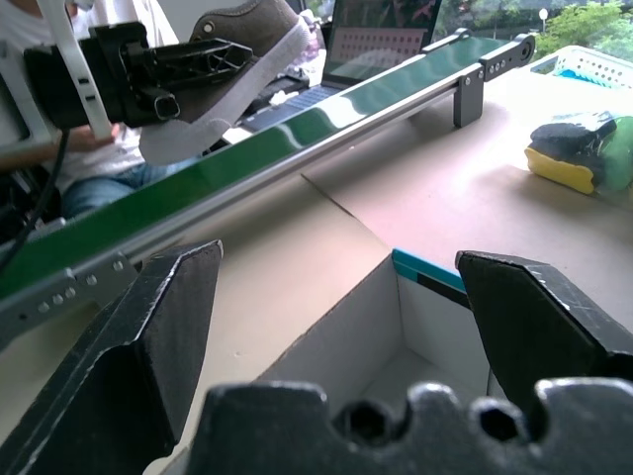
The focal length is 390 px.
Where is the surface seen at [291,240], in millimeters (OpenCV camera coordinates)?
(-22, 4, 395)

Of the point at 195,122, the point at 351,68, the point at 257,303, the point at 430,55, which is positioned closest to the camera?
the point at 195,122

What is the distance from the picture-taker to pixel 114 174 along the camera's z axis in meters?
0.92

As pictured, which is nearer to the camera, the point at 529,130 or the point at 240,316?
the point at 240,316

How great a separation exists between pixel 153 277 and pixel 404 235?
0.32 metres

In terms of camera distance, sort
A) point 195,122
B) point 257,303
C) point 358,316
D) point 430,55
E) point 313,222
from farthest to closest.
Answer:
point 430,55 > point 313,222 > point 257,303 > point 195,122 > point 358,316

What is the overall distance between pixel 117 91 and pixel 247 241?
0.20 m

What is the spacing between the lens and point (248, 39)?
268mm

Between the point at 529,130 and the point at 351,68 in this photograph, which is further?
the point at 351,68

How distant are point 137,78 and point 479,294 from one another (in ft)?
0.81

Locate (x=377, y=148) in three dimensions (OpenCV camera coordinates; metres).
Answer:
(0.083, -0.113, 0.499)

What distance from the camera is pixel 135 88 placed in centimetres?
24.6

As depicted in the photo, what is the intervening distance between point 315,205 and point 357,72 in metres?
0.59

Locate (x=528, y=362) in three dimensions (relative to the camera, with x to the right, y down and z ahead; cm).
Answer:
(4.1, 2.4, 7.3)

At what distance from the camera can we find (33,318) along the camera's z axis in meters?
0.30

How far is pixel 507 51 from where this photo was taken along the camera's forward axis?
46.8 cm

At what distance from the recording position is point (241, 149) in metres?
0.42

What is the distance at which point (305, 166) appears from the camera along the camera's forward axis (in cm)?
40.0

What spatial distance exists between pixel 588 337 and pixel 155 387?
0.226ft

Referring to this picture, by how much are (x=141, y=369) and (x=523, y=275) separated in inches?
2.77

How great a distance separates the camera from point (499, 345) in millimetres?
84

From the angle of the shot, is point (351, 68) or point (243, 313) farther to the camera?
point (351, 68)

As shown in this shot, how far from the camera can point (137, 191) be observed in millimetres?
388
